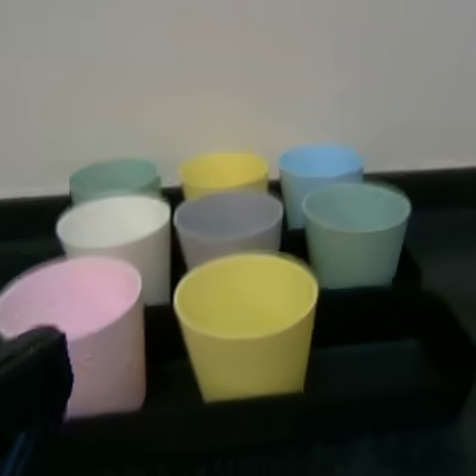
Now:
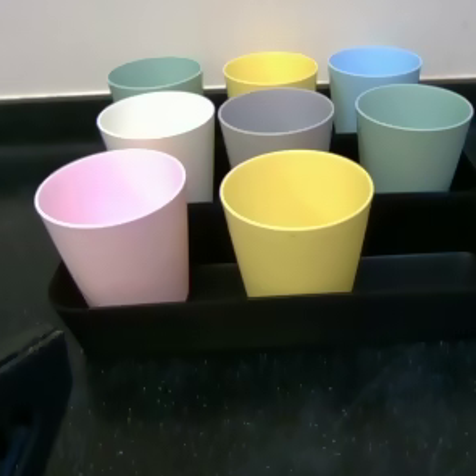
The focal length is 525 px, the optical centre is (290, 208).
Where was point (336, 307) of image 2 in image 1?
[286, 412]
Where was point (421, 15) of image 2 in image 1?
[362, 116]
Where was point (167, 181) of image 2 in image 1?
[123, 291]
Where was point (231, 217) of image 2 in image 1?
[185, 326]
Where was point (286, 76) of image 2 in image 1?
[237, 178]
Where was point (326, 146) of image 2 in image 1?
[277, 244]
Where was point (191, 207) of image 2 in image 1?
[148, 310]
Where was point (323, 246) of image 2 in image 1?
[272, 350]
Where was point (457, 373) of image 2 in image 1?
[406, 466]
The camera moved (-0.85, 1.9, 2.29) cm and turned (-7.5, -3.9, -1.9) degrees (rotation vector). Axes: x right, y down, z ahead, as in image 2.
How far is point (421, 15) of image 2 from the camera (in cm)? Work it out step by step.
Same point in image 1: (362, 116)
Lens distortion: small
Without the rotation = (362, 116) rotated by (7.5, 3.9, 1.9) degrees = (406, 45)
Parallax in y = 45 - 15 = 30 px
Pixels from centre = 45 - 208 = -163 px
Depth = (focal length * move down - pixels from centre * move ahead) / parallax = (525 * 1.9 - (-163) * 2.29) / 30 = (997.5 - (-373.27)) / 30 = 1370.77 / 30 = 45.7 cm
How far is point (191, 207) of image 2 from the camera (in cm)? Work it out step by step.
Same point in image 1: (148, 310)
Lens distortion: small
Without the rotation = (148, 310) rotated by (7.5, 3.9, 1.9) degrees = (186, 235)
Parallax in y = 235 - 207 = 28 px
Pixels from centre = 235 - 208 = 27 px
Depth = (focal length * move down - pixels from centre * move ahead) / parallax = (525 * 1.9 - 27 * 2.29) / 28 = (997.5 - 61.83) / 28 = 935.67 / 28 = 33.4 cm
